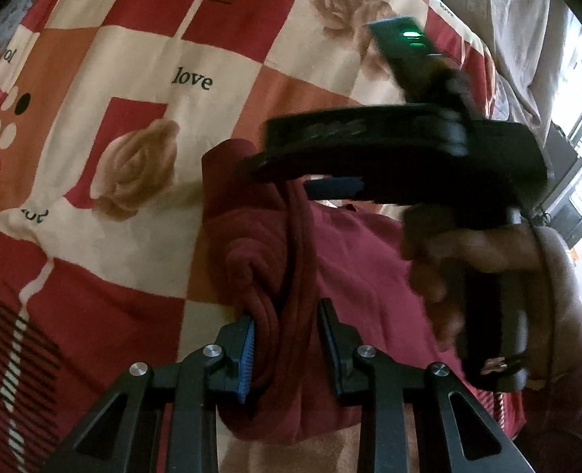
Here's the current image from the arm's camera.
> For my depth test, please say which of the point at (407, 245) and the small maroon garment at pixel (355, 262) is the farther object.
small maroon garment at pixel (355, 262)
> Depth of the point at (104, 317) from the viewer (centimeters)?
12.7
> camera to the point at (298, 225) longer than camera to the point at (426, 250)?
yes
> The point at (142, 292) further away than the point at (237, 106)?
no
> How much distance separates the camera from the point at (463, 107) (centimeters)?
7.1
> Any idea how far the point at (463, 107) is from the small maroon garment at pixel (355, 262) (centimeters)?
18.9
